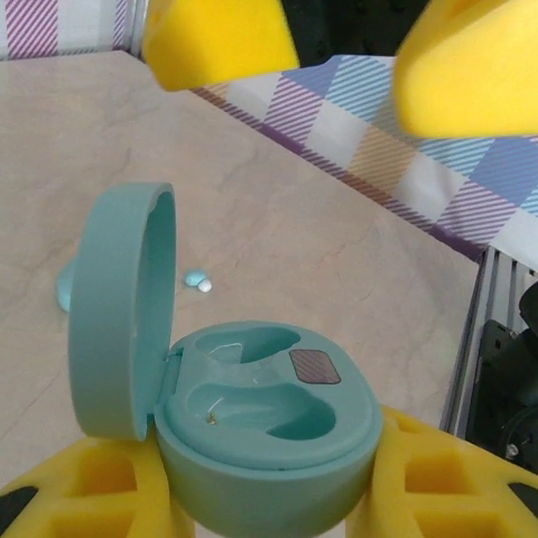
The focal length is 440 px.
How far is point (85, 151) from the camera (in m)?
0.516
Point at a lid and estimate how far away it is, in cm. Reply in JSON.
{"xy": [124, 271], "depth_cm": 5.3}
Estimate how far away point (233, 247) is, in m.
0.480
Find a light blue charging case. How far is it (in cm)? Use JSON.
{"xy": [265, 415], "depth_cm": 7.6}
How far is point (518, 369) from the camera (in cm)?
41.7
